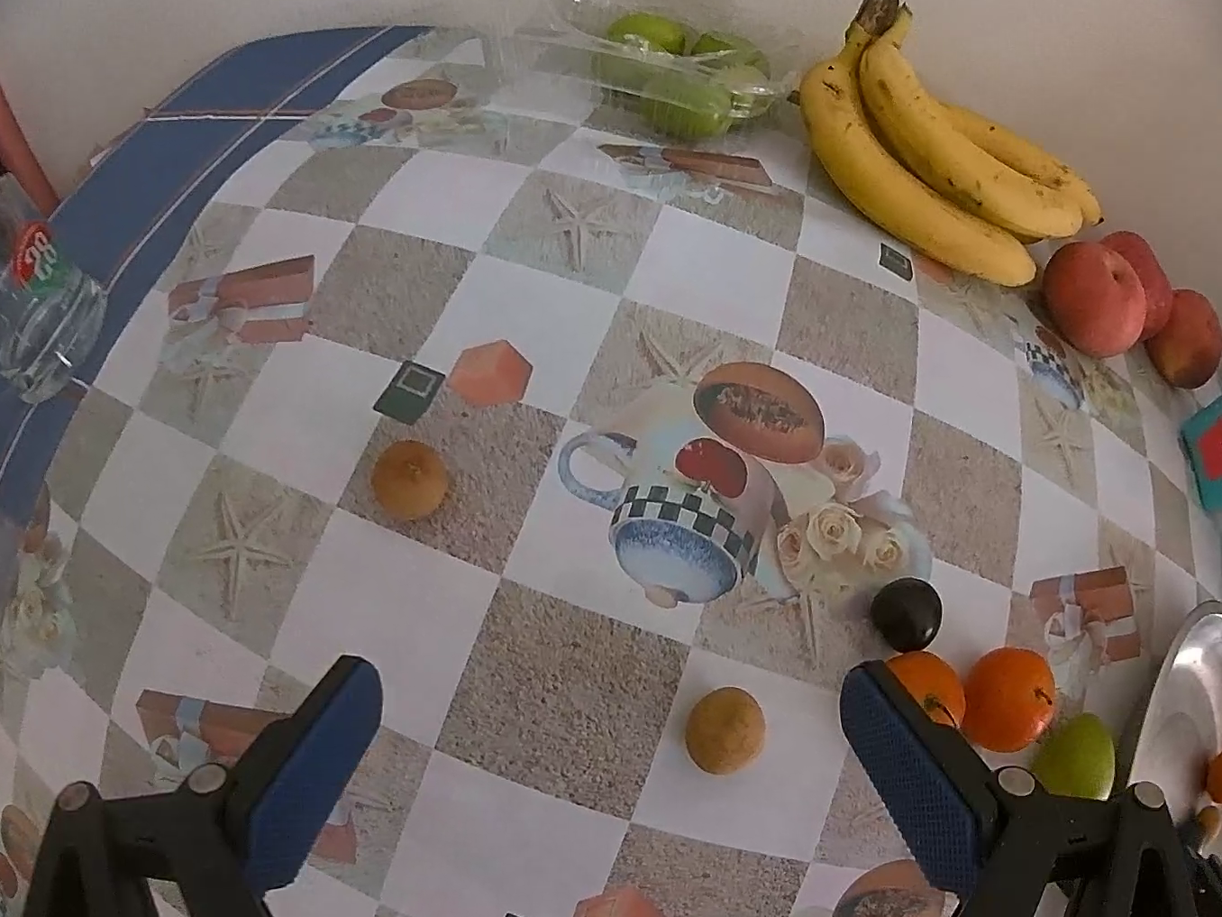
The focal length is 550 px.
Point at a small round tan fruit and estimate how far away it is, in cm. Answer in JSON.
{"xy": [408, 476], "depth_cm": 16.8}
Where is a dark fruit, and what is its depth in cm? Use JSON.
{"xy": [909, 606], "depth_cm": 16.7}
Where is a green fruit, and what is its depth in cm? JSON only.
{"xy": [684, 105], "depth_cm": 23.8}
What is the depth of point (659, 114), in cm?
25.3
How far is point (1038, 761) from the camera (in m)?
0.165
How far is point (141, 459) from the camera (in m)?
0.182
